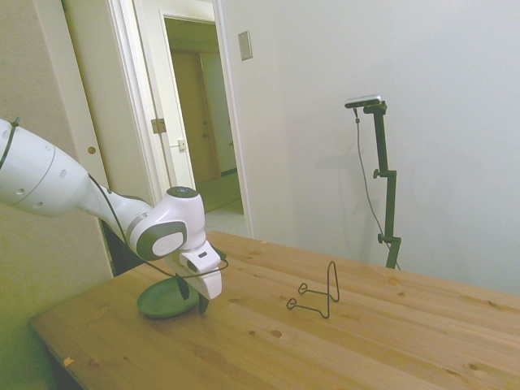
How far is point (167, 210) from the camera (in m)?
0.66
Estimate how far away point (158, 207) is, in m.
0.66
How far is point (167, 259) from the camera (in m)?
0.84
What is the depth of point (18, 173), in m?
0.43
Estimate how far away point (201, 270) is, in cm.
70.5
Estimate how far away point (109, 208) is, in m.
0.67
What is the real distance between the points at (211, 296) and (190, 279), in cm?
7.8
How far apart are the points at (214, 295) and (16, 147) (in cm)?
49.0
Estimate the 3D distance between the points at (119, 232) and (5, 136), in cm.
30.7
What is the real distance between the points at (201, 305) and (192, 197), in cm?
30.5
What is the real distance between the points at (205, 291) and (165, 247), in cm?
16.7
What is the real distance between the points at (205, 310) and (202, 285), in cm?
12.1
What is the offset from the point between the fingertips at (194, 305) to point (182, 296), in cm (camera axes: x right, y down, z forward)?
-3.6, -2.1, 1.0
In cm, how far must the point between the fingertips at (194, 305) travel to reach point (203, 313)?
4.8
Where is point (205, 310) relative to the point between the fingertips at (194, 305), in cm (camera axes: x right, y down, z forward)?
3.6, 0.4, -3.3
